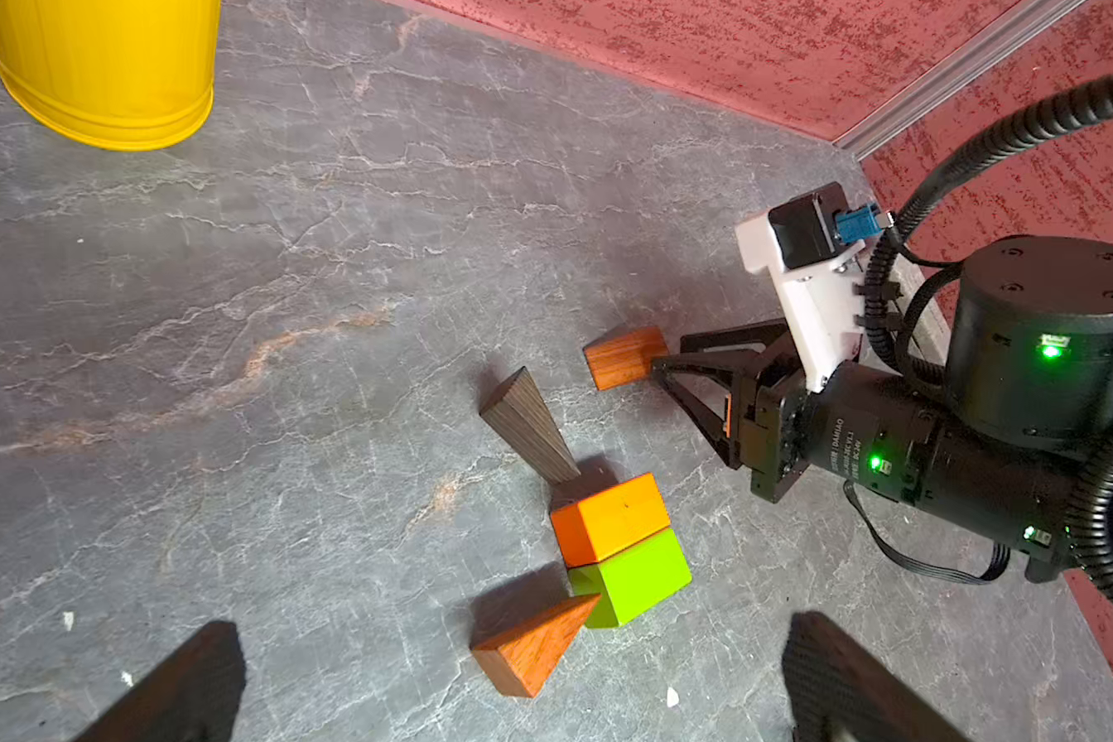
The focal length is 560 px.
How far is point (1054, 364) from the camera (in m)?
0.20
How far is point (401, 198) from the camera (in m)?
0.36
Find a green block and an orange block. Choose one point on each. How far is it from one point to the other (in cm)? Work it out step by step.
Green block: pixel (645, 571), depth ≈ 30.3 cm
Orange block: pixel (612, 520), depth ≈ 30.5 cm
Offset across the image ≈ 3.1 cm
Depth offset = 30.5 - 30.3 = 0.2 cm
Total distance = √(offset across the image² + depth offset²) = √(3.1² + 0.2²) = 3.1 cm
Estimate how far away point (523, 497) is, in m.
0.32
